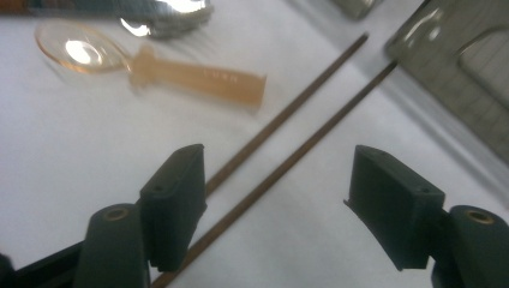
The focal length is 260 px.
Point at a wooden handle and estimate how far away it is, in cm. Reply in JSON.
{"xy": [232, 85], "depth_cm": 15.0}
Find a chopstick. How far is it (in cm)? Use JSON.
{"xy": [216, 231], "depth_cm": 14.5}
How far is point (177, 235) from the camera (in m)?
0.070
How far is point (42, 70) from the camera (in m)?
0.155
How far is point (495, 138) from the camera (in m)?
0.163
